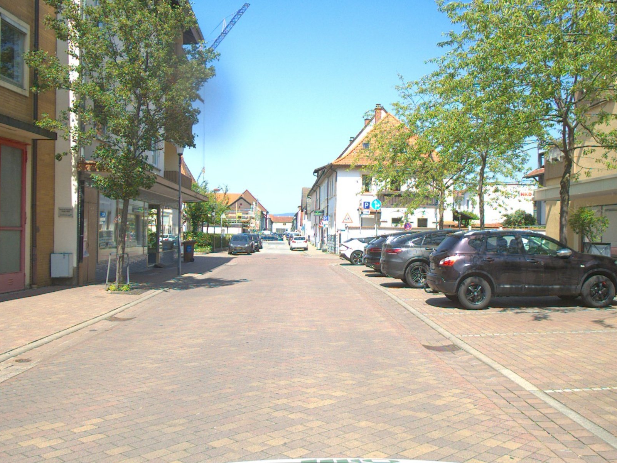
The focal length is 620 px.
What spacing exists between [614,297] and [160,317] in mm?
9307

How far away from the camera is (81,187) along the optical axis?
17.4 m

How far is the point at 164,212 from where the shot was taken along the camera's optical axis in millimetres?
29258

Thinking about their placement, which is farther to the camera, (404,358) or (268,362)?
(404,358)

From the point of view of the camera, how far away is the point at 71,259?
16927 mm

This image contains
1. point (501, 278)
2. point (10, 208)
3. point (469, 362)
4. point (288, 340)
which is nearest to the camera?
point (469, 362)

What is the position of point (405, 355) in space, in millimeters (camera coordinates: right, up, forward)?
(1297, -1568, 8282)

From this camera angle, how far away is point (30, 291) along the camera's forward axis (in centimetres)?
1531

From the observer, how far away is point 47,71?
15.4 meters

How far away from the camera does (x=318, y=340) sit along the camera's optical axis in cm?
909

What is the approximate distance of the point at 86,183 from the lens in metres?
17.7

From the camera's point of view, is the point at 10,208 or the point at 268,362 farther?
the point at 10,208

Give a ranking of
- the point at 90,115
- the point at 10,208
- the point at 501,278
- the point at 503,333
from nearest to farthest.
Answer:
the point at 503,333
the point at 501,278
the point at 10,208
the point at 90,115

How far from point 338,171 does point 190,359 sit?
41.9 m

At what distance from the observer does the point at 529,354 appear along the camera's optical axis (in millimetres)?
8249

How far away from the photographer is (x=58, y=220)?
17.1 meters

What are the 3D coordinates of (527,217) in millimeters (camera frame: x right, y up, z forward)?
(20836, 1273, 58963)

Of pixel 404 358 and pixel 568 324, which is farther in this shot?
pixel 568 324

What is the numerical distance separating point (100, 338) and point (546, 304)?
9.31 meters

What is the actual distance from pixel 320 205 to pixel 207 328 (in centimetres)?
6103

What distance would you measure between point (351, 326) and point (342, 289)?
6600 millimetres

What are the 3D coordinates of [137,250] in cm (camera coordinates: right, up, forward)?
(-688, -71, 2521)

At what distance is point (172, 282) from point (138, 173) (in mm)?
4489
